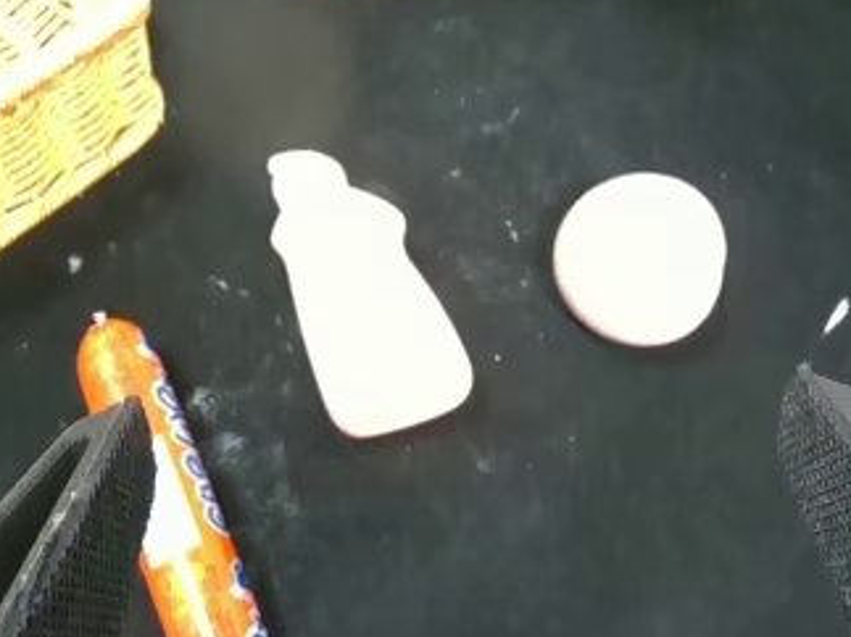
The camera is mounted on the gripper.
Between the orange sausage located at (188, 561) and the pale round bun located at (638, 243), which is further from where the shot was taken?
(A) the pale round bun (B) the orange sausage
(A) the pale round bun
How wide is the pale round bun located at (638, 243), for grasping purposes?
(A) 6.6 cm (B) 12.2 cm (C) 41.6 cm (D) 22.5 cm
(A) 6.6 cm
